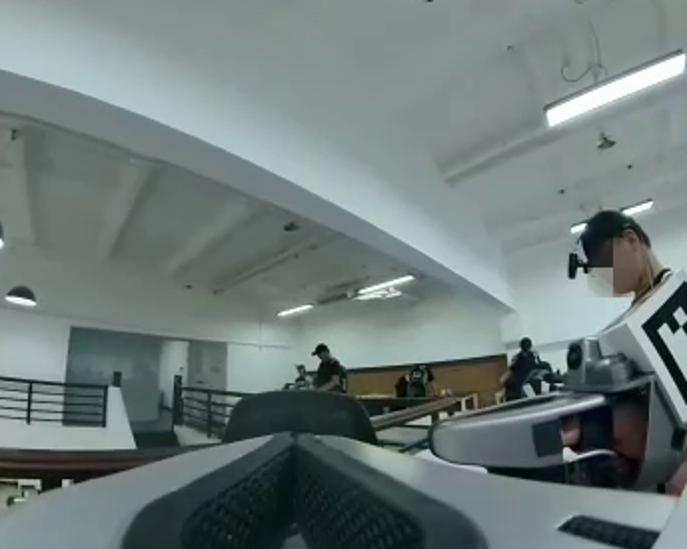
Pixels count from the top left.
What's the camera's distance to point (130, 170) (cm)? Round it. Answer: Somewhere near 294 cm.
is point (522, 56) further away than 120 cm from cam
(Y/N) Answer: Y
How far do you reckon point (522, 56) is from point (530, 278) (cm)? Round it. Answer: The distance is about 398 cm.
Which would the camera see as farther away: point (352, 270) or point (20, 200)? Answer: That's point (352, 270).
